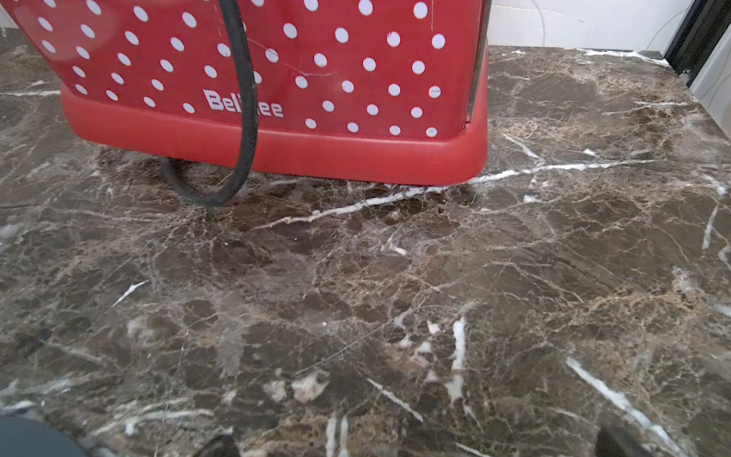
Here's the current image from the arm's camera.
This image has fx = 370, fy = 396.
Find the depth of the spot at x=180, y=381. Answer in centimeters.
17.8
Say the depth of the spot at x=230, y=217. Answer in centimeters.
23.7
The spot at x=452, y=337: less than 8 cm from camera? Write 1 for yes and 0 for no.
0
Work out whether the spot at x=248, y=78 or the spot at x=161, y=79 is the more distant one.
spot at x=161, y=79
what depth is the spot at x=327, y=197 at
Answer in centimeters.
24.1
camera to the spot at x=171, y=413 distance pls
Answer in centimeters.
17.0
Now find how far the spot at x=161, y=79 is from the spot at x=180, y=381. Answer in centimeters.
14.8
